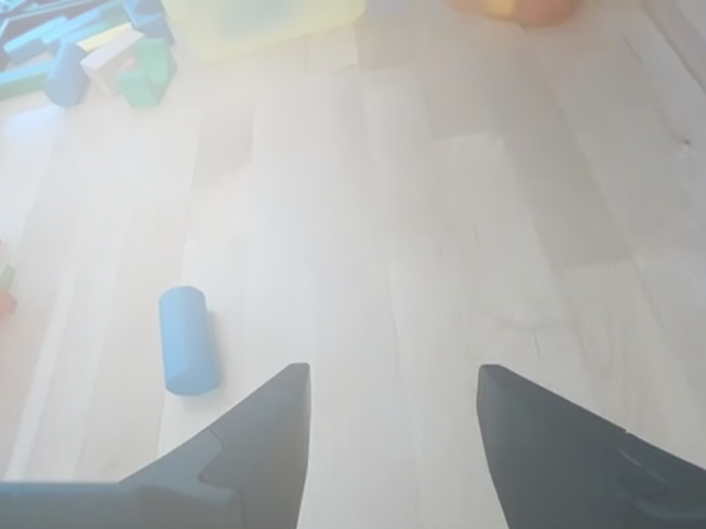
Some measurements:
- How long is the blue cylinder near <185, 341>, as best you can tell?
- 6.5 cm
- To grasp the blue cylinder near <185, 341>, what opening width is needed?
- 3.1 cm
